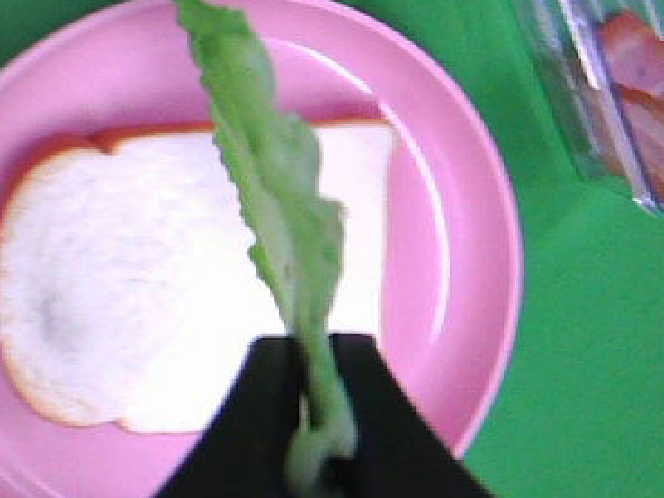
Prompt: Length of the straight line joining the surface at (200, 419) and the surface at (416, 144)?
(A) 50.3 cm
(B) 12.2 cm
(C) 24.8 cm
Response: B

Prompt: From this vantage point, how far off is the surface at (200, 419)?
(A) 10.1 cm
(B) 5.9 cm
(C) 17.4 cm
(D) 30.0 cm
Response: D

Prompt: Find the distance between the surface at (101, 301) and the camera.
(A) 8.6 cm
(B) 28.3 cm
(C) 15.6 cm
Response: B

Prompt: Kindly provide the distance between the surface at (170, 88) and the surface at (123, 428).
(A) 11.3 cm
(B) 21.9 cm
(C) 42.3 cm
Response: A

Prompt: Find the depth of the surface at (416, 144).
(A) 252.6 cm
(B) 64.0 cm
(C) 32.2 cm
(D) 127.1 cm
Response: C

